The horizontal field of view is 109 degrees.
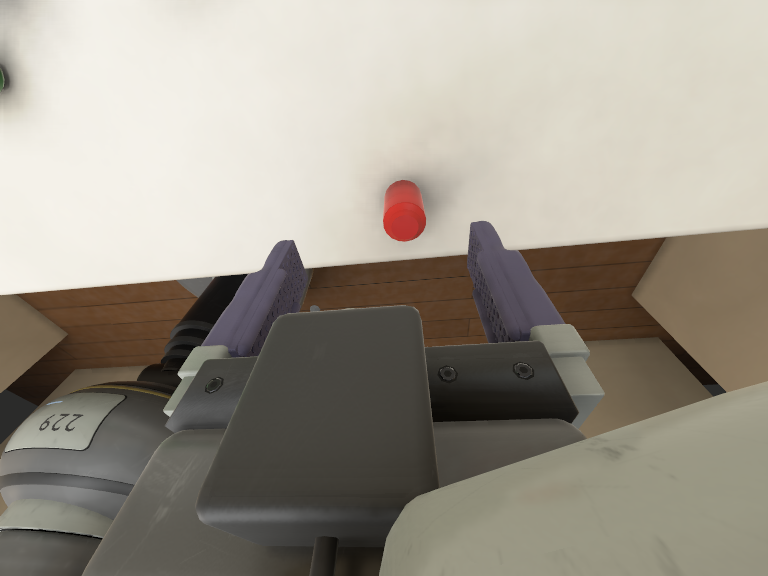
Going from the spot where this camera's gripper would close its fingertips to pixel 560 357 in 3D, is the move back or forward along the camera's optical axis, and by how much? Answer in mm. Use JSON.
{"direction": "back", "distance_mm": 79}

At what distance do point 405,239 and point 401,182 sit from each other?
59 mm

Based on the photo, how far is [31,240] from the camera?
0.308 m

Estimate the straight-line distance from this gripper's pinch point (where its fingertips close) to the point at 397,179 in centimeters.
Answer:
12.8

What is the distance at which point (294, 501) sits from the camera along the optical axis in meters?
0.033

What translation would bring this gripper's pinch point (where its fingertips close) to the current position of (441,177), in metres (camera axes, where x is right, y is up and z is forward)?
(0.054, 0.081, 0.096)

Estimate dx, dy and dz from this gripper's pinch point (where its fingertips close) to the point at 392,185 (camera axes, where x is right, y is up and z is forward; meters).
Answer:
(0.009, 0.074, 0.097)

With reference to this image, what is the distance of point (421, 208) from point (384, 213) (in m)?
0.031

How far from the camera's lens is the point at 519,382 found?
0.064 m

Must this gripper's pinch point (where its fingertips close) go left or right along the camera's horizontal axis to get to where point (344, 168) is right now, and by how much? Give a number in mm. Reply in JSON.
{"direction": "left", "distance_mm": 35}

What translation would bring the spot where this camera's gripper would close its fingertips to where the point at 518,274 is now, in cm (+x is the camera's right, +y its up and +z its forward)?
(5.3, -1.5, -5.0)

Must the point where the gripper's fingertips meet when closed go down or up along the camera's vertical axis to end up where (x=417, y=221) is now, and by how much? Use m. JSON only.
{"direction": "up", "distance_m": 0.033}

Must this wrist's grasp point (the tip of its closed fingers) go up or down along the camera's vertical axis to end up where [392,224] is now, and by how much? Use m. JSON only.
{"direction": "up", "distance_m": 0.031}

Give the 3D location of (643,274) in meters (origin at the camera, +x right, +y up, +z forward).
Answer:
(1.130, 0.059, 1.203)

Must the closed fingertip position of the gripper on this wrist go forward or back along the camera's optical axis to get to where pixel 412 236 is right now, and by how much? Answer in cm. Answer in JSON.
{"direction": "forward", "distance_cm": 7.1}

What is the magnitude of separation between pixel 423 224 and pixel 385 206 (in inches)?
1.44

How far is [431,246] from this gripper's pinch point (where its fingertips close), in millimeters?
155

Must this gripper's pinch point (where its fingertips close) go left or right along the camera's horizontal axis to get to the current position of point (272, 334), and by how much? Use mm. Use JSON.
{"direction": "left", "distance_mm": 21}

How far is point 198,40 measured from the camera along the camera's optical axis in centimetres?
19.6

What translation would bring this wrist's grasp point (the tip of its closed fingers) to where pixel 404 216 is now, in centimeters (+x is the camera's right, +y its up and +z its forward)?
(1.7, 3.6, 6.0)
